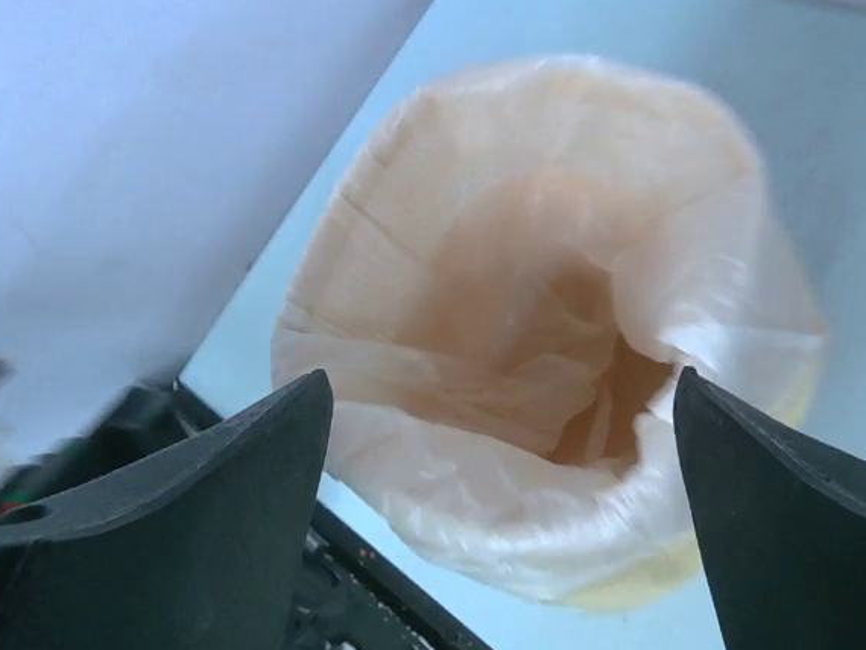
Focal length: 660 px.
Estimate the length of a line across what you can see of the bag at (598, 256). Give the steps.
Physical span ≈ 26.1 cm
Endpoints: (408, 542), (706, 94)
Apparent span = √((706 - 408)² + (542 - 94)²) = 538 px
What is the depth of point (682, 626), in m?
0.518
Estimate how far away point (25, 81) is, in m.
0.616
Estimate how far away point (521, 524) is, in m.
0.289
